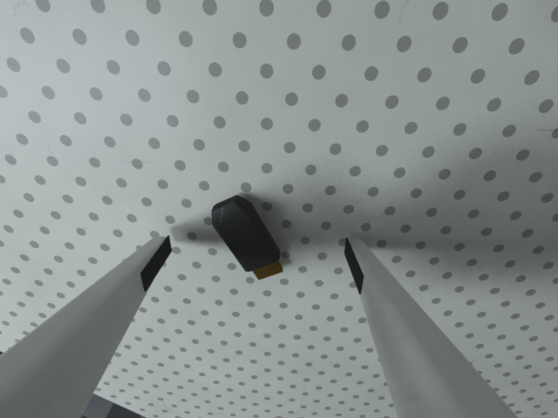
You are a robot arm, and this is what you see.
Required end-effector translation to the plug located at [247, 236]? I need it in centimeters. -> Left 0.4 cm; up 0.7 cm; back 0.5 cm
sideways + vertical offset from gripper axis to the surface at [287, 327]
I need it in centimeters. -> Right 1.5 cm; down 6.8 cm
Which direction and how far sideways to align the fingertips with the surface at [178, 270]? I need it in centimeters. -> Left 4.5 cm
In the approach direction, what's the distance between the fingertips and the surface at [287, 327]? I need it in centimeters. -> 1.2 cm
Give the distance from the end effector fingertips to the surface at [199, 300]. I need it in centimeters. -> 6.0 cm
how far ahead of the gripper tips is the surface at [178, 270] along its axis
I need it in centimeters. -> 1.0 cm
